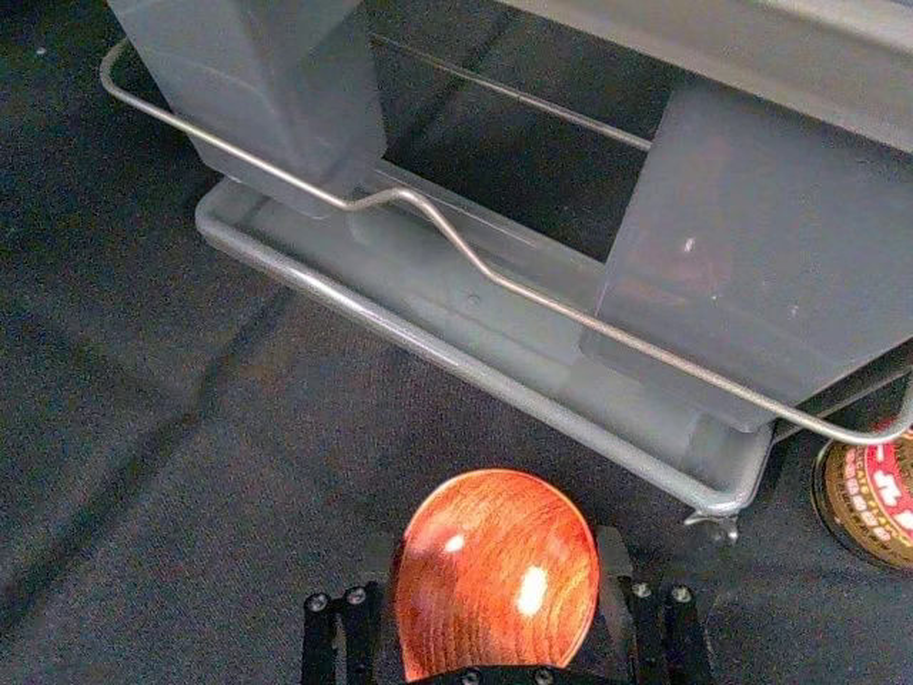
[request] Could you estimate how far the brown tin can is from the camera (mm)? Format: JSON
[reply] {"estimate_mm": 166}
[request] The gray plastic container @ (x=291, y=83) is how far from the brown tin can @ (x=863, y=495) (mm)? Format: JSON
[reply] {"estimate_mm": 201}
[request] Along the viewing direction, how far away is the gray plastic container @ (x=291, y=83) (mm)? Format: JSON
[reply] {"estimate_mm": 147}
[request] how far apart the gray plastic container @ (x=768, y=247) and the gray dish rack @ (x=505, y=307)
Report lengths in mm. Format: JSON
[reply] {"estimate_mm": 118}
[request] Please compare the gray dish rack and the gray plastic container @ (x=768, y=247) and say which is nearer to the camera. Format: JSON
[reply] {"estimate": "gray plastic container"}
